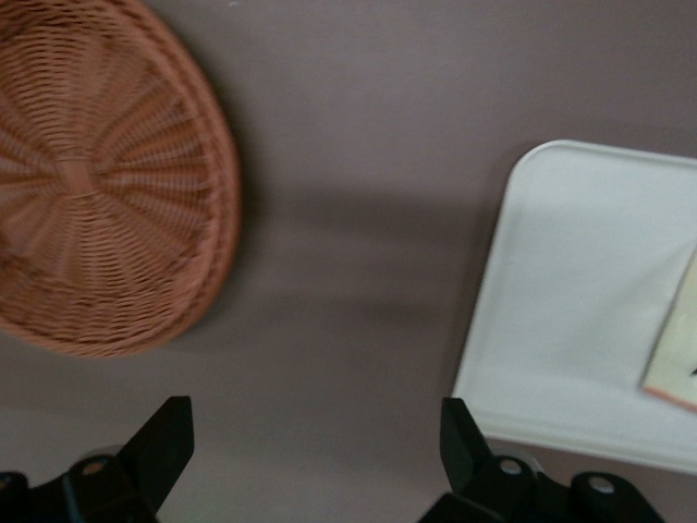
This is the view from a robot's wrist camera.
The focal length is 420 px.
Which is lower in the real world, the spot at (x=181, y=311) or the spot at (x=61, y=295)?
the spot at (x=61, y=295)
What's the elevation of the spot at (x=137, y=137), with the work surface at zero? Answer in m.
about 0.015 meters
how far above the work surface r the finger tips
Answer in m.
about 0.205 meters
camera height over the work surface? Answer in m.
about 0.341 meters
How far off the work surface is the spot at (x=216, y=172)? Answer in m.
about 0.054 meters
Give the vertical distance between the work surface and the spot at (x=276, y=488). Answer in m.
about 0.000 meters
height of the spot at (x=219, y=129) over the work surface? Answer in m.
about 0.059 meters
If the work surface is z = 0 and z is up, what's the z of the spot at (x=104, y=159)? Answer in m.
about 0.016 meters
